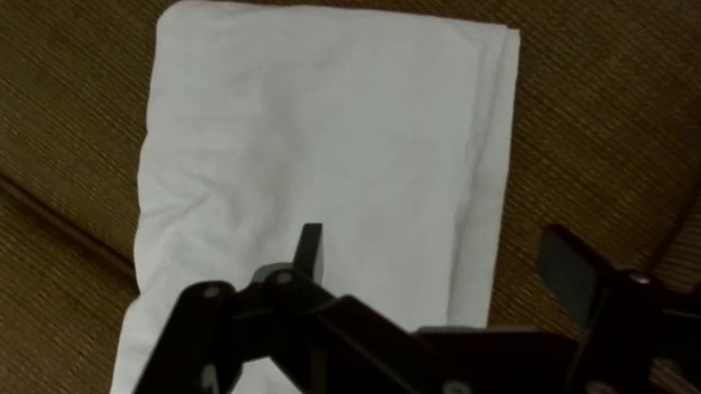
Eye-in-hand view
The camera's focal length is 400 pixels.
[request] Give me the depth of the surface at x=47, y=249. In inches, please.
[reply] Roughly 10.0 in.
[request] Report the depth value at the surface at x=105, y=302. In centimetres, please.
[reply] Roughly 25.2 cm.
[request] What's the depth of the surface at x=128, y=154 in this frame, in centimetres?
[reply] Roughly 24.8 cm.
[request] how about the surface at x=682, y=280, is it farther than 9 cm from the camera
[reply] Yes.
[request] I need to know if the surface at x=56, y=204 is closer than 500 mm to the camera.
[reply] Yes.
